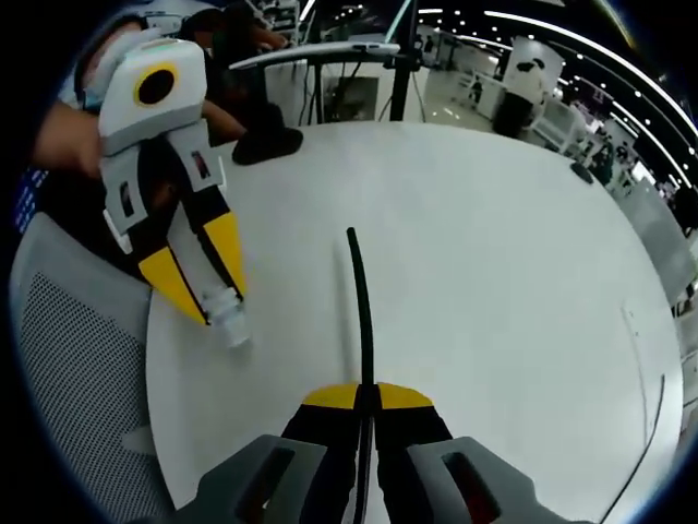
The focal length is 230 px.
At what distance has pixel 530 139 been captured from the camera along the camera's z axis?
1.999m

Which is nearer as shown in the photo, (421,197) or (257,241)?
(257,241)

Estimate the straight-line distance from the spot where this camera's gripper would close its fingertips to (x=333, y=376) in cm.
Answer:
2.3

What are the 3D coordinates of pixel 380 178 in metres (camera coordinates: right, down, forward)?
(0.024, -0.106, 0.249)

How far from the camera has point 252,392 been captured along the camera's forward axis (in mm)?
124

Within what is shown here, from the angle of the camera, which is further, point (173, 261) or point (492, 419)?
point (492, 419)

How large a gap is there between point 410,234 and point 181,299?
0.184 metres

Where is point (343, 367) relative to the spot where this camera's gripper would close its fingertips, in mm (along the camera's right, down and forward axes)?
(-14, 0, 13)

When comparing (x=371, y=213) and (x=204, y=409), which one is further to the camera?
(x=371, y=213)

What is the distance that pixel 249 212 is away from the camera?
0.210 metres

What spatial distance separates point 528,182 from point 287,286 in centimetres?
40.5

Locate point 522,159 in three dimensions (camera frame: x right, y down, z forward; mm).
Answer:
(346, -234, 354)

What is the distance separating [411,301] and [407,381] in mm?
59

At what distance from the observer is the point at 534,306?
17.0 cm

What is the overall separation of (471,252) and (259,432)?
22.5 centimetres

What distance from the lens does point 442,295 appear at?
172 mm

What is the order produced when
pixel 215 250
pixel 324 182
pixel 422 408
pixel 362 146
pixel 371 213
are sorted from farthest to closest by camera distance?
1. pixel 362 146
2. pixel 324 182
3. pixel 371 213
4. pixel 215 250
5. pixel 422 408

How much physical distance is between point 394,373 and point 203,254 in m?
0.191

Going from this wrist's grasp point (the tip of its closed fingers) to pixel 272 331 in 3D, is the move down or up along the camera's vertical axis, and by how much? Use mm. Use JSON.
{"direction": "up", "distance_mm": 20}

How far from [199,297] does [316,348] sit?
109 millimetres

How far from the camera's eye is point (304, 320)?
0.507 feet

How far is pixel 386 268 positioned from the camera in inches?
7.19

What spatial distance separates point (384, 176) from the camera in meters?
0.252

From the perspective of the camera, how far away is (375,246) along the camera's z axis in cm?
19.4

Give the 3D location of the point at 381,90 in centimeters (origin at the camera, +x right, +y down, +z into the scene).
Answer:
(16.2, -132.8, 130.5)

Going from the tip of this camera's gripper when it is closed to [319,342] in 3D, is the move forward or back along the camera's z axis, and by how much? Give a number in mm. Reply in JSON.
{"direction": "forward", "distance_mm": 22}

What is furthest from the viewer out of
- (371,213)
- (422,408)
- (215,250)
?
(371,213)
